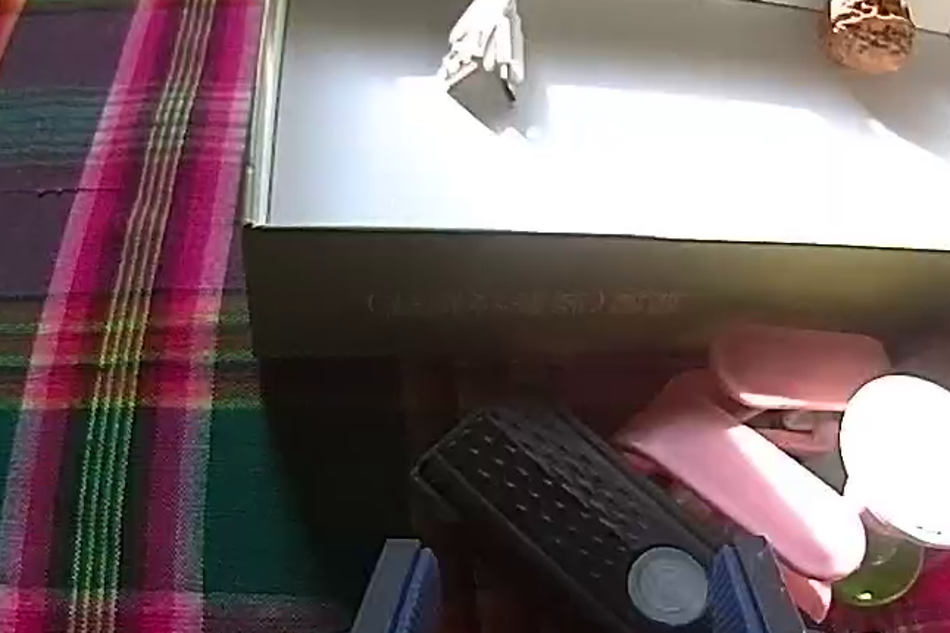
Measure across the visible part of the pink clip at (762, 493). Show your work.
Actual size ~ 4.5 cm
Edge pixels: (655, 404), (855, 570)
Size in the image = sqrt((855 - 655)**2 + (570 - 404)**2) = 260 px
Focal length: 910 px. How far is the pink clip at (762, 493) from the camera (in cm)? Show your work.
Distance = focal length * actual size / size in the image = 910 * 4.5 / 260 = 15.8 cm
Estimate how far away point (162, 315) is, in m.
0.17
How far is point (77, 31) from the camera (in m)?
0.22
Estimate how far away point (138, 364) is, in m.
0.16
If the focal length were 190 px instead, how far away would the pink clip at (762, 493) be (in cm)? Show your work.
Distance = focal length * actual size / size in the image = 190 * 4.5 / 260 = 3.3 cm
